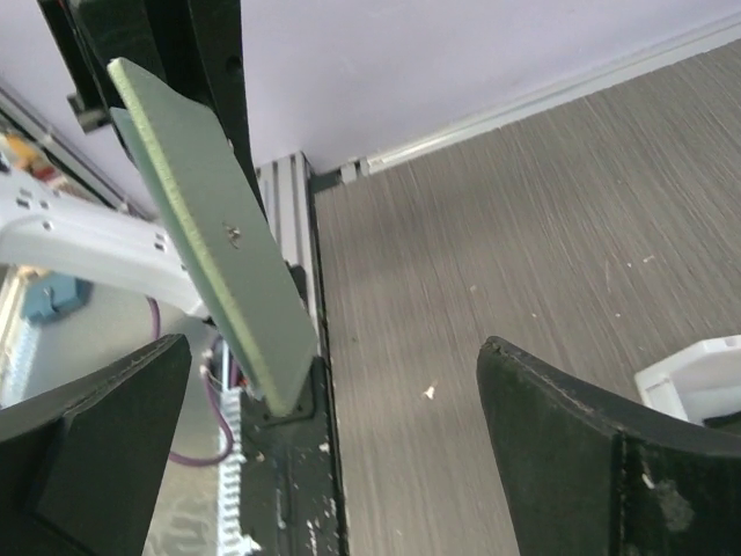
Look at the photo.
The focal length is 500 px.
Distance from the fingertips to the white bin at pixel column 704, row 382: 38 centimetres.
